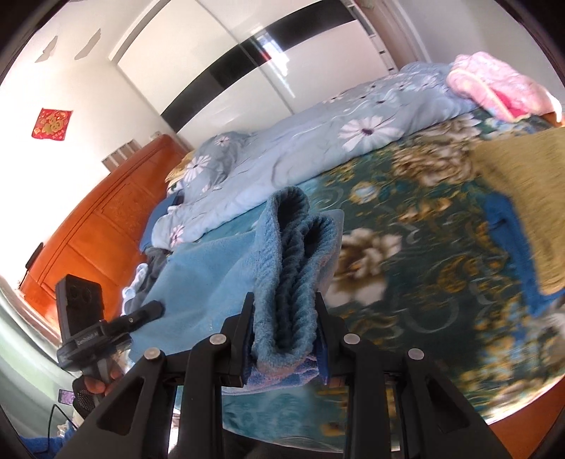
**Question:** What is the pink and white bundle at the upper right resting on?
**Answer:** The bed

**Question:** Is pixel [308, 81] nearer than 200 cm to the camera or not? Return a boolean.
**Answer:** True

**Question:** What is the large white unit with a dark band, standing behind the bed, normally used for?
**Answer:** It looks like a wardrobe, which is normally used for storing clothes.

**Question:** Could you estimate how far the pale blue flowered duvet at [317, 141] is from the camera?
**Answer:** 68.5 cm

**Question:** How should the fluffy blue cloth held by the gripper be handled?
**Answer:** Grip it gently but firmly and lift it clear of the bedding so it doesn't snag or drag.

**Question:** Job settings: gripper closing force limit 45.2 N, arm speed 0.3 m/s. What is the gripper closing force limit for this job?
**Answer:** 45.2 N

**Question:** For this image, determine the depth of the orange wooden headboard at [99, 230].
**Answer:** 91.0 cm

